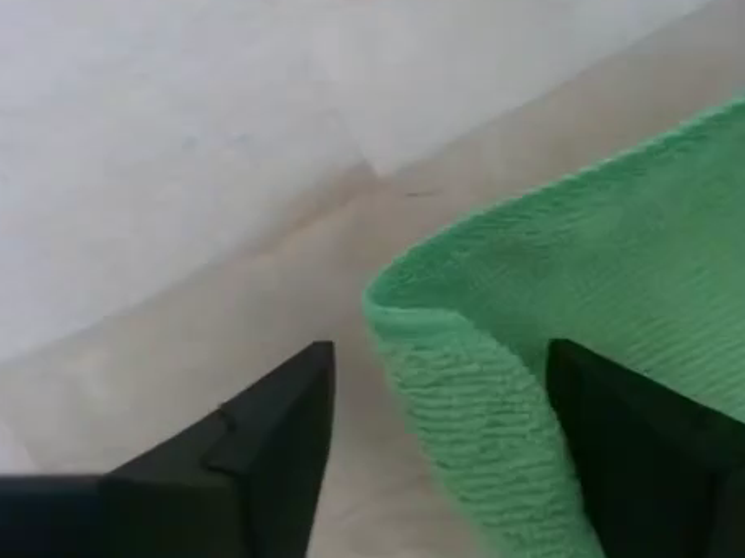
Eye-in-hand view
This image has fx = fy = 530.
Looking at this frame, how far are the fingertips from the green towel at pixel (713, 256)?

about 5.9 cm

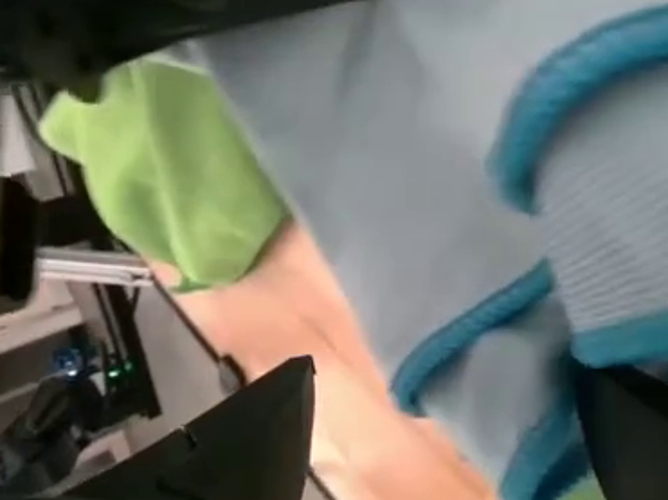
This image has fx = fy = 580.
Looking at this frame, how far are the fingertips from the green towel at pixel (188, 204)?

about 16.6 cm

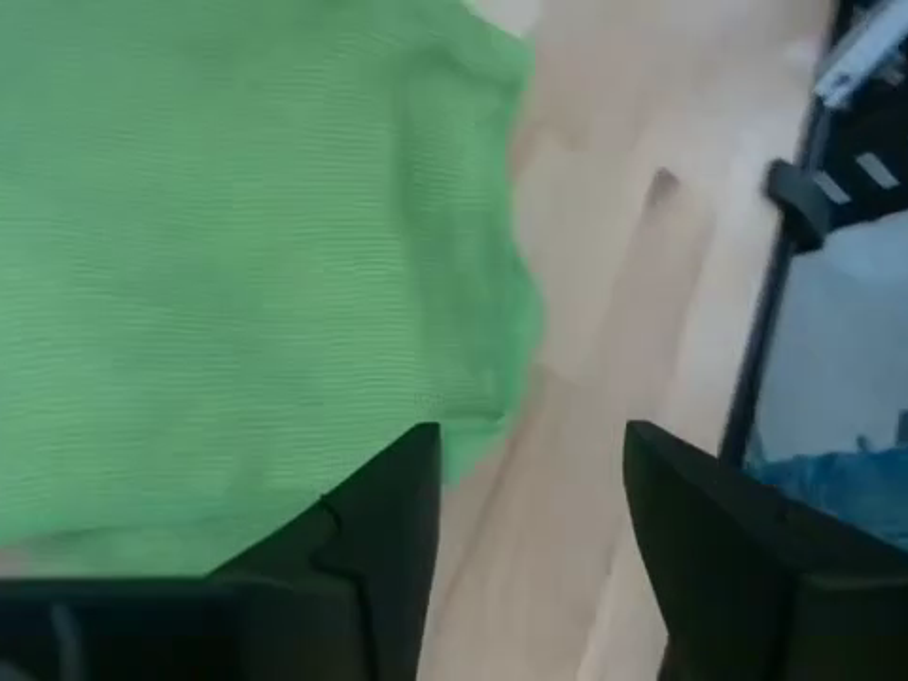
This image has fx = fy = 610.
Looking at this frame, how far are the fingertips from the green cloth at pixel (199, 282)?

about 12.2 cm

